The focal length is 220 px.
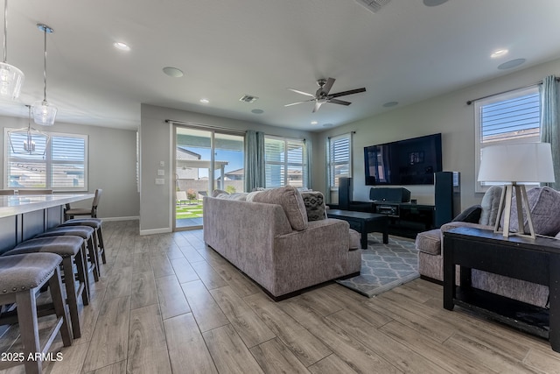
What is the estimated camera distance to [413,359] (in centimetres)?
124

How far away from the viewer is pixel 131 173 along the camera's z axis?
658 cm

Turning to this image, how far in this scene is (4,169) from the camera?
5234mm

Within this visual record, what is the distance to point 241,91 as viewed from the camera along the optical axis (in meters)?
3.99

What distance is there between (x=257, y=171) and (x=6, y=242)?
14.8 feet

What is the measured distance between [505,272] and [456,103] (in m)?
3.70

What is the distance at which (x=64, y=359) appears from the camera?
1.25m

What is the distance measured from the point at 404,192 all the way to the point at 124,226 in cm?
661

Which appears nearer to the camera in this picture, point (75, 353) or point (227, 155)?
point (75, 353)

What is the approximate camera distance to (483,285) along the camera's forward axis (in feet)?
6.10

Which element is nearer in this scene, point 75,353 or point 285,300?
point 75,353

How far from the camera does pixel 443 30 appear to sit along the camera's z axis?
7.88 ft

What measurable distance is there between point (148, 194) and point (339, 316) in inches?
176

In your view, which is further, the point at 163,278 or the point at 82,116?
the point at 82,116

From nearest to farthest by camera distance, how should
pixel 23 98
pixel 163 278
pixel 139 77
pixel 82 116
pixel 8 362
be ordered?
pixel 8 362 < pixel 163 278 < pixel 139 77 < pixel 23 98 < pixel 82 116

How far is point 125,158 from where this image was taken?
6.49 meters

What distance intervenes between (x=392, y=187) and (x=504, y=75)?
2.49 metres

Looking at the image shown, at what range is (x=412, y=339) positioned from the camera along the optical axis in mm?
1411

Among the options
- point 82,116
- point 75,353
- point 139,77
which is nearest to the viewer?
point 75,353

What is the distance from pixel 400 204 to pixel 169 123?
16.9ft

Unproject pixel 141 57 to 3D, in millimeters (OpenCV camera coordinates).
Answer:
(-1830, -1709, 2889)

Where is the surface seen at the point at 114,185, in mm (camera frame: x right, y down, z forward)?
(-4808, -51, 6348)

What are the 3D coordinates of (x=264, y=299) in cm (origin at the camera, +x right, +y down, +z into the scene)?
(-13, 99, 192)
